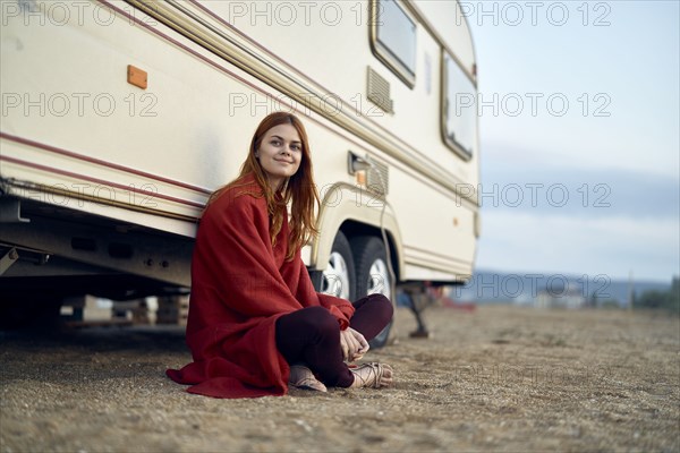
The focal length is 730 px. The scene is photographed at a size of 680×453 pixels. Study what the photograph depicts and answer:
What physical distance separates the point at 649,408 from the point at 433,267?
337cm

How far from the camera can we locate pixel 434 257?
628 centimetres

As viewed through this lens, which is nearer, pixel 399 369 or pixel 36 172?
pixel 36 172

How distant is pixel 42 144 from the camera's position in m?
2.46

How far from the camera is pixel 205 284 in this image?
307cm

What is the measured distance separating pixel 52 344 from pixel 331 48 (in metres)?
2.77

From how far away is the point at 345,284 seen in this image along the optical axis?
4668mm

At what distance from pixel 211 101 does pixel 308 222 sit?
0.71 m

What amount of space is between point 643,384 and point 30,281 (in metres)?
3.17

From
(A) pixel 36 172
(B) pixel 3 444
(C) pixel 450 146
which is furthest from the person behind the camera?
(C) pixel 450 146

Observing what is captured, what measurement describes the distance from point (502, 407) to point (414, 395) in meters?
0.41

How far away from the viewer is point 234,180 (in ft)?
10.7

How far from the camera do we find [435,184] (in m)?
6.18

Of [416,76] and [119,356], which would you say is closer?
[119,356]

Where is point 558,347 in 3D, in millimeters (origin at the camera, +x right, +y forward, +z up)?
(1950, 6535, -1079)

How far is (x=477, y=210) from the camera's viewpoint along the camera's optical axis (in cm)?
779

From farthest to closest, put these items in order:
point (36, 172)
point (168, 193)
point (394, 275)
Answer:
point (394, 275) → point (168, 193) → point (36, 172)

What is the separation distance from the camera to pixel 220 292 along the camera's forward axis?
9.99ft

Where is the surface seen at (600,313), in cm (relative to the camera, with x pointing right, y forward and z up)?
(766, 2155, -255)

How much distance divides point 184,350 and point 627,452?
3.49m

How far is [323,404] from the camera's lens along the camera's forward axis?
2705 mm

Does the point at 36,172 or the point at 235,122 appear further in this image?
the point at 235,122

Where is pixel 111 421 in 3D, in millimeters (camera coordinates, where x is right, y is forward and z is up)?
(-700, 2240, -599)
